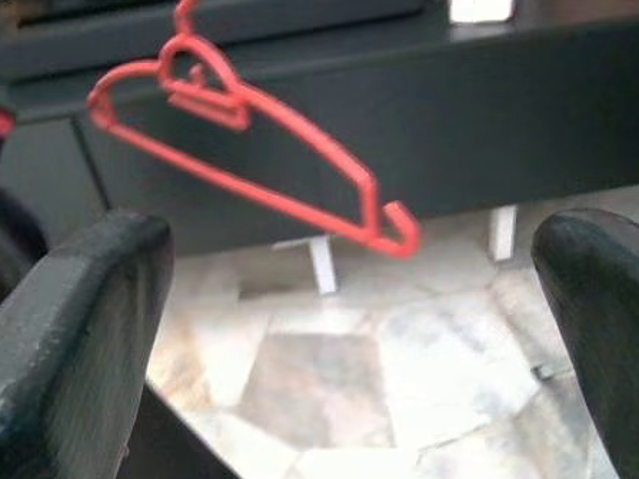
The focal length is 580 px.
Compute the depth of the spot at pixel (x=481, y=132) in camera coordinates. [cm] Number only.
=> 97
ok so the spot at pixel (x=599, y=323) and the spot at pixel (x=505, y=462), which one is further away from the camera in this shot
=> spot at pixel (x=505, y=462)
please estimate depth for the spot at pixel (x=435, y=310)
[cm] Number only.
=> 121
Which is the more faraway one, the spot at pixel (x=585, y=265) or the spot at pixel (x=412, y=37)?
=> spot at pixel (x=412, y=37)
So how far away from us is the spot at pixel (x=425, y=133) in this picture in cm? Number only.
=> 97
